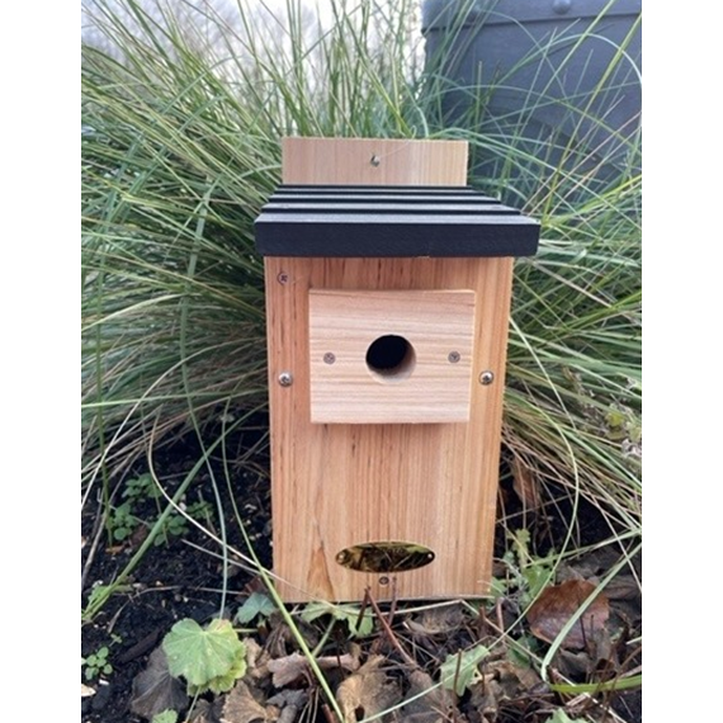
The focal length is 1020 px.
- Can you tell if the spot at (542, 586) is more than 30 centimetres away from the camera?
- Yes
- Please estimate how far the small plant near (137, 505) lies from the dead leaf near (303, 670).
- 21.3 centimetres
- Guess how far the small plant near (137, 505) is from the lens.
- 74.1 centimetres
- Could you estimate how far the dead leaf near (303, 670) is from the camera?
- 59.0 centimetres
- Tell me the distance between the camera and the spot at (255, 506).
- 73.7 centimetres
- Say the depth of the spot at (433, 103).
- 92.4 centimetres
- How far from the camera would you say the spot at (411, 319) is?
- 59.4 centimetres
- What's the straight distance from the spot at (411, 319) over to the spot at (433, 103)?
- 39.2 centimetres
